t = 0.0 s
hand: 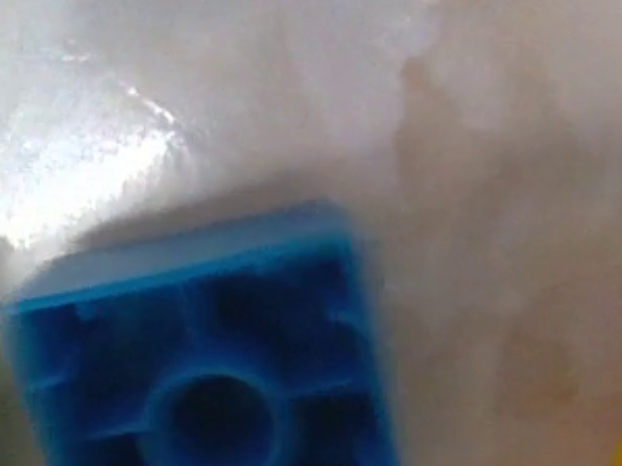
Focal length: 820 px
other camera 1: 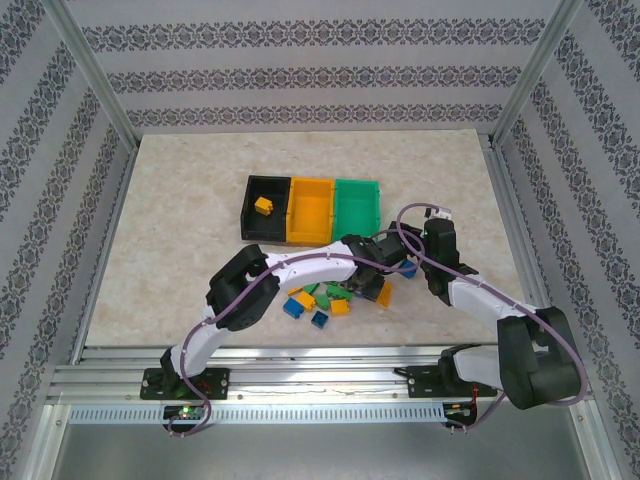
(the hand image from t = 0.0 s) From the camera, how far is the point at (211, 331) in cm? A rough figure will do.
~8 centimetres
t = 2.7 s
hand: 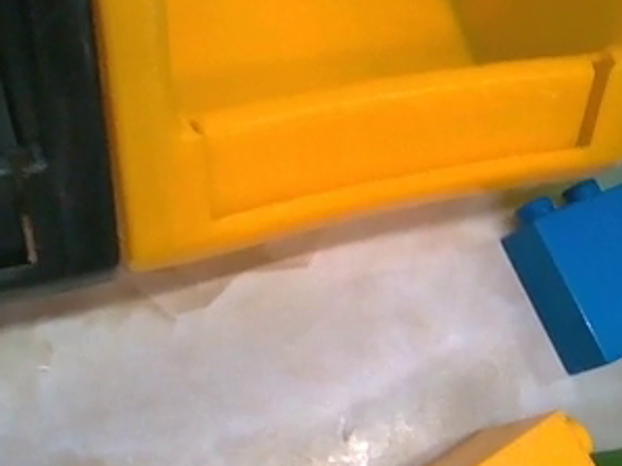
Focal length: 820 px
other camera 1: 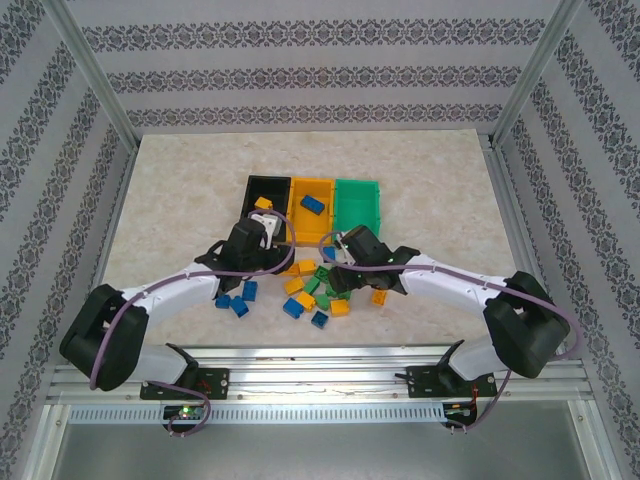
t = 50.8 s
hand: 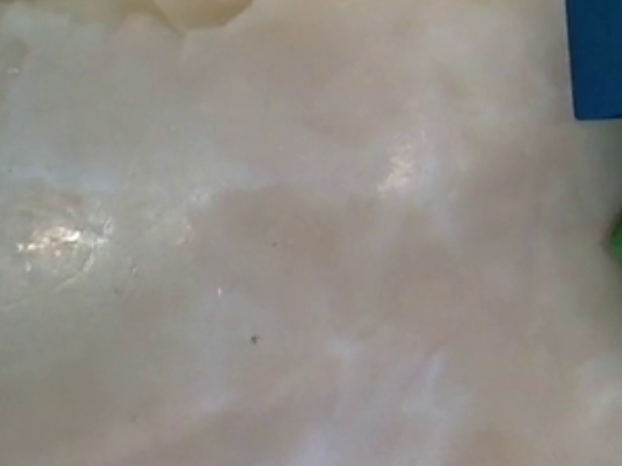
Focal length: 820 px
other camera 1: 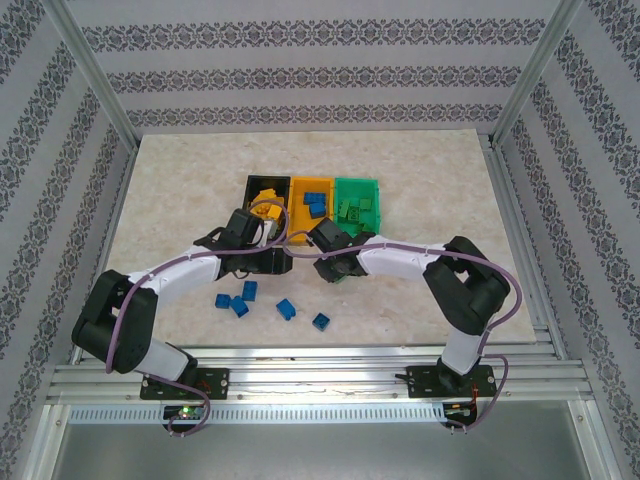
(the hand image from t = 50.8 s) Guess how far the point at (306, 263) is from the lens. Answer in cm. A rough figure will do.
~15 centimetres
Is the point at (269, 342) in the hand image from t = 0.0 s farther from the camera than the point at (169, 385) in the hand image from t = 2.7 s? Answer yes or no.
no
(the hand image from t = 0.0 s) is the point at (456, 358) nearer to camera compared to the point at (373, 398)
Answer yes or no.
no
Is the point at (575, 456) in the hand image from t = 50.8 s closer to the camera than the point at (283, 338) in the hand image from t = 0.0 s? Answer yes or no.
no
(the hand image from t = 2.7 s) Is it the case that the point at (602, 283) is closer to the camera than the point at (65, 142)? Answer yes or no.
no
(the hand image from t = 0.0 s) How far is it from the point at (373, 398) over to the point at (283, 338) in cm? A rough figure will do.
~1 centimetre
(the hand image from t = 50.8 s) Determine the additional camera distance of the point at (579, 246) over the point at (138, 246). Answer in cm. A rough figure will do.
~5 centimetres
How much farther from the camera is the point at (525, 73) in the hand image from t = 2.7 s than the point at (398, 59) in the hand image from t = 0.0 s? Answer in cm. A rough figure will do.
8 centimetres
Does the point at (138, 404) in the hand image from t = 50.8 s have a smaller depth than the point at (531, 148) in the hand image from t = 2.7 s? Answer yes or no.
yes
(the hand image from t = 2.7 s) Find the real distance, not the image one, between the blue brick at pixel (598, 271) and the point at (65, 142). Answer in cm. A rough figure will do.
~13 centimetres
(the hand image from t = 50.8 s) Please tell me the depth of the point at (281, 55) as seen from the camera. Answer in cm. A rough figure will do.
~15 centimetres
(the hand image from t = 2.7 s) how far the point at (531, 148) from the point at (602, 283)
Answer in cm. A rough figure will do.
~4 centimetres
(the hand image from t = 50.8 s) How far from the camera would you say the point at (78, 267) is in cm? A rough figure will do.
~13 centimetres
